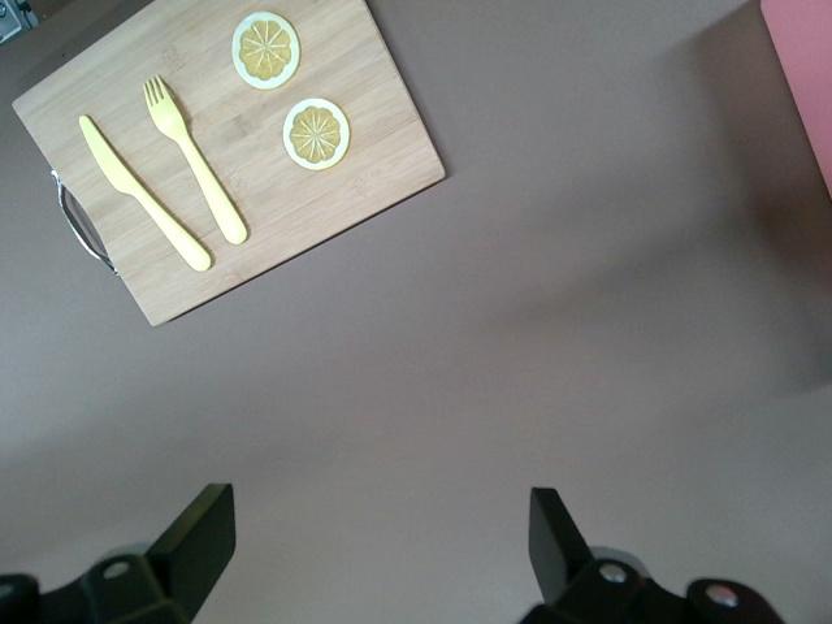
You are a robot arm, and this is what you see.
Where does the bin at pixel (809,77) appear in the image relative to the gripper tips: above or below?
above

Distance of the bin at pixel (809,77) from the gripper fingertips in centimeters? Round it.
43 cm

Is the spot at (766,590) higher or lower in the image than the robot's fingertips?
lower

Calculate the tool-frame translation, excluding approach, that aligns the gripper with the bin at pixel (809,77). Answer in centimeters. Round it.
30 cm right; 21 cm up

